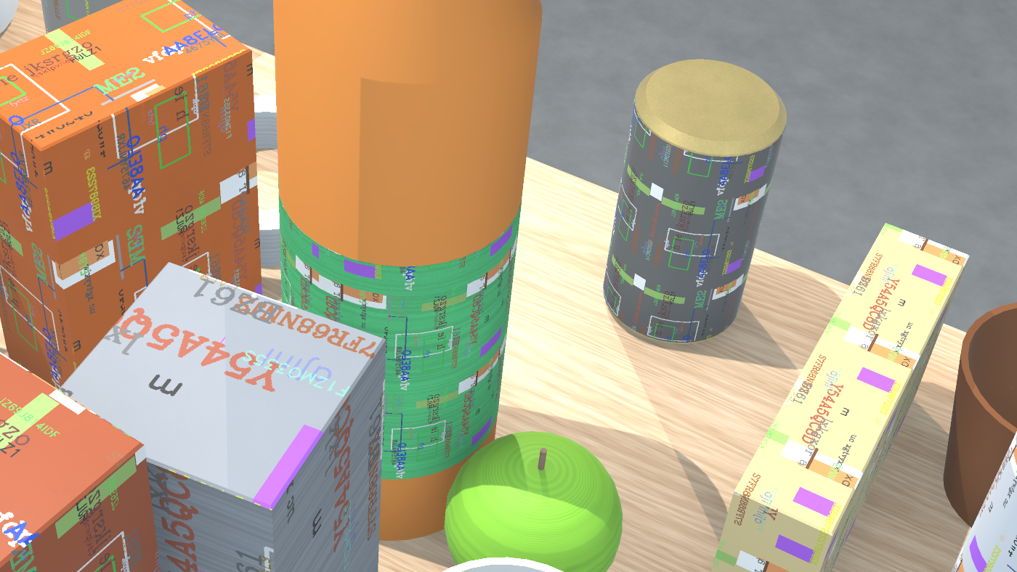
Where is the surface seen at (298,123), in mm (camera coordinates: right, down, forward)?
(-69, -53, 510)

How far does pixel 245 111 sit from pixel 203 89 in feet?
0.092

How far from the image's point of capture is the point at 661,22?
2.403 meters

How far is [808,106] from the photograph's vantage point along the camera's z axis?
89.66 inches

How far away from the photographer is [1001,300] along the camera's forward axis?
200.8cm

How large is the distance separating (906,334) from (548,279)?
0.198m

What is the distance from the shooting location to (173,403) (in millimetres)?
424

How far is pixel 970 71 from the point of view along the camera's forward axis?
2374 millimetres

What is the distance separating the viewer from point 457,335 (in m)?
0.566

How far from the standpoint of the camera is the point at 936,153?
2.220 m

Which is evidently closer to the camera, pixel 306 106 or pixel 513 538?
pixel 306 106

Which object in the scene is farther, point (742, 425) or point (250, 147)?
point (742, 425)

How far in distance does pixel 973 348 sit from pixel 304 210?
0.296m

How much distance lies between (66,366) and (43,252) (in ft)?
0.206

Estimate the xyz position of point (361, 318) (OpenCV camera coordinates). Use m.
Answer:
(-0.052, 0.011, 0.552)

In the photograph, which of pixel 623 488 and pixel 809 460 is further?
pixel 623 488

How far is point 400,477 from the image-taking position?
2.008 feet

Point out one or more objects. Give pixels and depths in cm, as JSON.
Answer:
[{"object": "can", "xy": [691, 199], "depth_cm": 66.8}]
